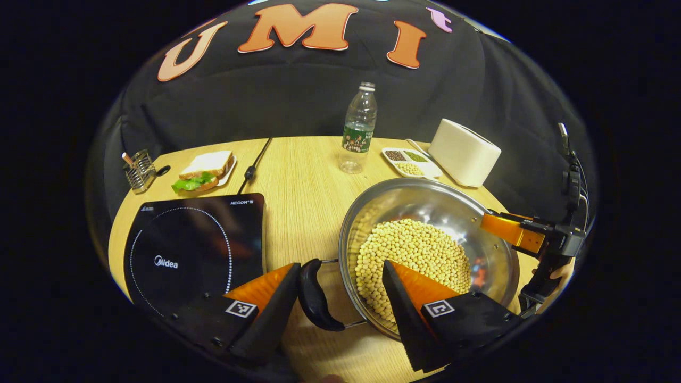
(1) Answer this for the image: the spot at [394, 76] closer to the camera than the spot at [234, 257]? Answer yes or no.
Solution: no
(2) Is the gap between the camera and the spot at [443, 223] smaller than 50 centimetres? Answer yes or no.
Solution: yes
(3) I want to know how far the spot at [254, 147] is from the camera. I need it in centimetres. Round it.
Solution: ~44 centimetres
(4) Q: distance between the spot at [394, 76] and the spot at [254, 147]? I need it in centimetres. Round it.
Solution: ~58 centimetres
